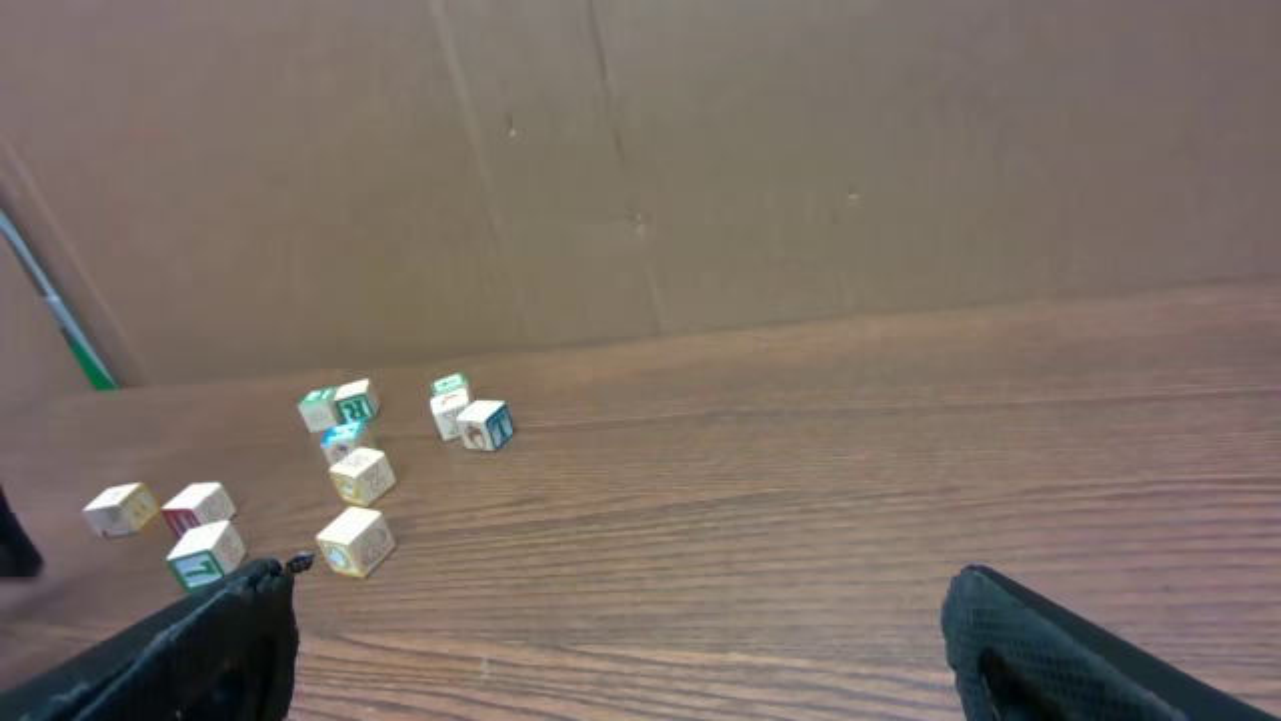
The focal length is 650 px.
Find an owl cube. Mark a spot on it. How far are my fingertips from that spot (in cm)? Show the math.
Where the fingertips would meet: at (633, 596), depth ≈ 9.5 cm
Owl cube: at (357, 541), depth ≈ 40.1 cm
Forward = object depth - fingertip depth = 40.1 - 9.5 = 30.6 cm
Right of the fingertips ≈ -17.2 cm
Down from the fingertips ≈ 7.9 cm
Distance = sqrt(forward^2 + right^2 + down^2) = sqrt(30.6^2 + (-17.2)^2 + 7.9^2) = 36.0 cm
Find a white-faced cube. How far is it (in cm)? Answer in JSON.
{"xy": [207, 553], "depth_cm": 42.2}
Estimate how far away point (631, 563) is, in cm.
36.8
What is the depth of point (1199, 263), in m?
0.51
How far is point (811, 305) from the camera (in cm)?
60.5
